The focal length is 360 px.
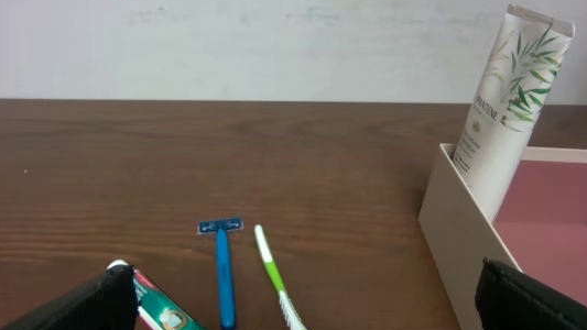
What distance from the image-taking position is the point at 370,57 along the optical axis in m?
0.58

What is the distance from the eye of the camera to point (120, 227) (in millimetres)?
348

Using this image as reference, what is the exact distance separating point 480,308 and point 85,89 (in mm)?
646

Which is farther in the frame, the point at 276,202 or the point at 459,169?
the point at 276,202

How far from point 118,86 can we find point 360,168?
0.42 m

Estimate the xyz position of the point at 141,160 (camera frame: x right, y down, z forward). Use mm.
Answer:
(-189, -6, 448)

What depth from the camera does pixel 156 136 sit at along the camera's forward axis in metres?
0.50

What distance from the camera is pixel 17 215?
35.8cm

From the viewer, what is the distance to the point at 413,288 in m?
0.30

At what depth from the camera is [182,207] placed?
1.234 ft

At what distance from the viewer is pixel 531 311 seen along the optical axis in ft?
0.24

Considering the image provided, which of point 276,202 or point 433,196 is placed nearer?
point 433,196

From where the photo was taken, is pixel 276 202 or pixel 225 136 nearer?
pixel 276 202

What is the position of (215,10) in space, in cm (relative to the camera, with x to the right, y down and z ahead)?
(-11.6, -23.0, 52.7)

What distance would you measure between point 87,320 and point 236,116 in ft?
1.64

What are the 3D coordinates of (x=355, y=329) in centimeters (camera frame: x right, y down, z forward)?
(4.6, 12.3, 26.8)

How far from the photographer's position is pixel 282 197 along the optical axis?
396 millimetres

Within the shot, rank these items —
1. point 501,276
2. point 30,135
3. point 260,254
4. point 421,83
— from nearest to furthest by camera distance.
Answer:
point 501,276
point 260,254
point 30,135
point 421,83

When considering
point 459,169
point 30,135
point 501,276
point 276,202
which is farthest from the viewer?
point 30,135

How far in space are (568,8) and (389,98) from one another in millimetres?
313

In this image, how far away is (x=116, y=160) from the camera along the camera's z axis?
44.6cm

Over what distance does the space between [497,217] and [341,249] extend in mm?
157

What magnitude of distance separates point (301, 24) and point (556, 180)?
15.59 inches
